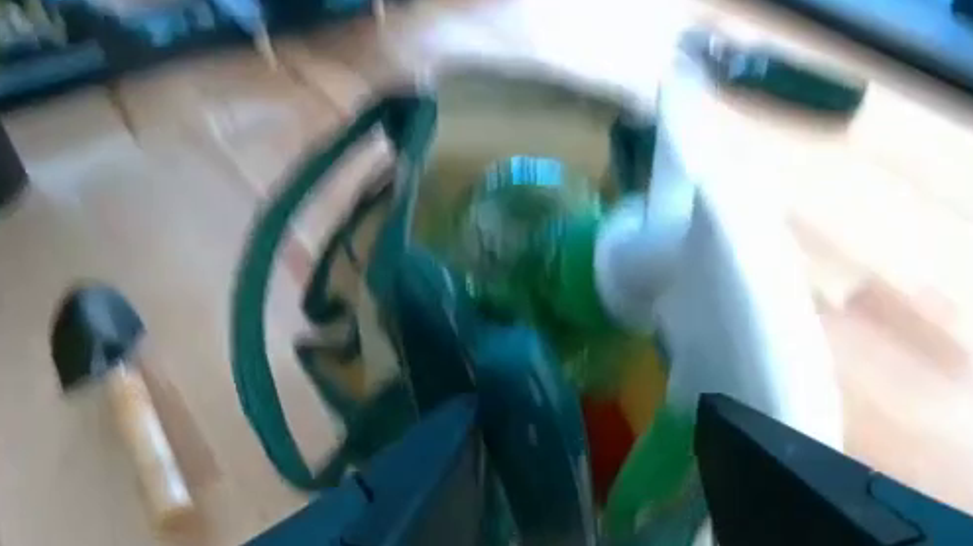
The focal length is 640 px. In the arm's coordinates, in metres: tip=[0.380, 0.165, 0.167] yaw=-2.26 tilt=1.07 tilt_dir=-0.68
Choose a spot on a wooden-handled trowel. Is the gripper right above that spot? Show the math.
Wooden-handled trowel: pixel (99, 328)
Going straight down, the gripper lands at: (594, 497)
Gap right in the image ~ -0.234 m
Gap up in the image ~ 0.139 m
Image right, in the arm's axes = (cos(yaw), sin(yaw)) = (cos(-2.26), sin(-2.26)) = (-0.636, -0.772)
Image up, in the arm's axes = (-sin(yaw), cos(yaw)) = (0.772, -0.636)
Move = gap right * image right + gap up * image up = -0.234 * (-0.636, -0.772) + 0.139 * (0.772, -0.636) = (0.256, 0.092) m
New position = tip + move = (0.380, 0.165) + (0.256, 0.092) = (0.636, 0.257) m
Distance to move = sqrt(0.256**2 + 0.092**2) = 0.272 m
Lined up (within 0.02 m)? 0.272 >= 0.02, so no
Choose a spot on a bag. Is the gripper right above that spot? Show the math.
Bag: pixel (470, 354)
Going straight down, the gripper lands at: (594, 497)
Gap right in the image ~ -0.023 m
Gap up in the image ~ 0.011 m
Image right, in the arm's axes = (cos(yaw), sin(yaw)) = (cos(-2.26), sin(-2.26)) = (-0.636, -0.772)
Image up, in the arm's axes = (-sin(yaw), cos(yaw)) = (0.772, -0.636)
Move = gap right * image right + gap up * image up = -0.023 * (-0.636, -0.772) + 0.011 * (0.772, -0.636) = (0.023, 0.011) m
New position = tip + move = (0.380, 0.165) + (0.023, 0.011) = (0.403, 0.176) m
Distance to move = sqrt(0.023**2 + 0.011**2) = 0.025 m
Lined up (within 0.02 m)? 0.025 >= 0.02, so no
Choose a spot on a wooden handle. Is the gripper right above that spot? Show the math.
Wooden handle: pixel (168, 499)
Going straight down, the gripper lands at: (594, 497)
Gap right in the image ~ -0.160 m
Gap up in the image ~ 0.047 m
Image right, in the arm's axes = (cos(yaw), sin(yaw)) = (cos(-2.26), sin(-2.26)) = (-0.636, -0.772)
Image up, in the arm's axes = (-sin(yaw), cos(yaw)) = (0.772, -0.636)
Move = gap right * image right + gap up * image up = -0.160 * (-0.636, -0.772) + 0.047 * (0.772, -0.636) = (0.138, 0.094) m
New position = tip + move = (0.380, 0.165) + (0.138, 0.094) = (0.518, 0.259) m
Distance to move = sqrt(0.138**2 + 0.094**2) = 0.167 m
Lined up (within 0.02 m)? 0.167 >= 0.02, so no
